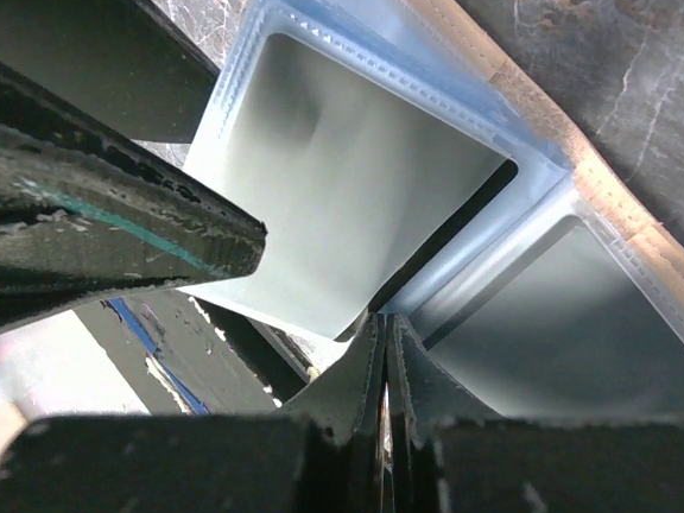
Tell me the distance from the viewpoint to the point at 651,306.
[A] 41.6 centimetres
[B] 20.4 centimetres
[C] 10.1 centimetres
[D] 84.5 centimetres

C

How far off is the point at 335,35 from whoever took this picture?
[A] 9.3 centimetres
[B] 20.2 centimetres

A

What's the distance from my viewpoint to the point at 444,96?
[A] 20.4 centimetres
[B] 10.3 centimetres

B

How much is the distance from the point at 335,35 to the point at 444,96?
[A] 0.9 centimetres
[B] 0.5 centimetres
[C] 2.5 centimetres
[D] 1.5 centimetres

C

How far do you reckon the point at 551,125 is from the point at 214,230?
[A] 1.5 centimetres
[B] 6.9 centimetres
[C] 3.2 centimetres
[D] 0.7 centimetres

B

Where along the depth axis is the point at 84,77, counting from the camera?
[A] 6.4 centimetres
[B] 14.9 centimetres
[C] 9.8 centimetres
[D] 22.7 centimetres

C

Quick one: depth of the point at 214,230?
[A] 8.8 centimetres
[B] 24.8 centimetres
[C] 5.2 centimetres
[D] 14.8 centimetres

A

